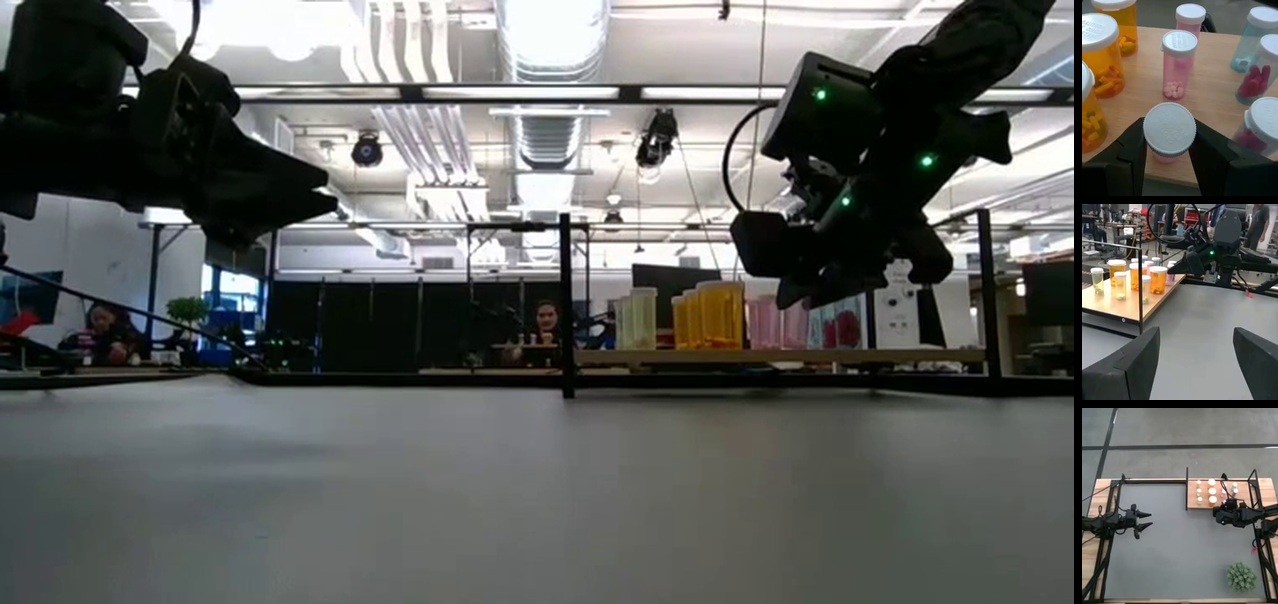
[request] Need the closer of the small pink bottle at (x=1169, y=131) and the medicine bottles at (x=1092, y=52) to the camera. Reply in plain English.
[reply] That's the small pink bottle.
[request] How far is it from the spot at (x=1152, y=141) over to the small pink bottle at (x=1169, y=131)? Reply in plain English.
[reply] Around 0.4 inches.
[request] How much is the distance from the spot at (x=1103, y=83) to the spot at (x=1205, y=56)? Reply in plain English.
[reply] About 4.9 inches.
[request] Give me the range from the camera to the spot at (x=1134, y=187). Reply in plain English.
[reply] 2.6 inches.
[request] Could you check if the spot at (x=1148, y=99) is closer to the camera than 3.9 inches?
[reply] no
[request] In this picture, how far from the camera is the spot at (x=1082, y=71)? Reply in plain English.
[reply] Depth: 3.9 inches.
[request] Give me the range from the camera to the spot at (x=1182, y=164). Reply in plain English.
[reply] Roughly 5.4 inches from the viewpoint.
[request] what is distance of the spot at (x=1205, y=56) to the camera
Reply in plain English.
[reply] It's about 8.7 inches away.
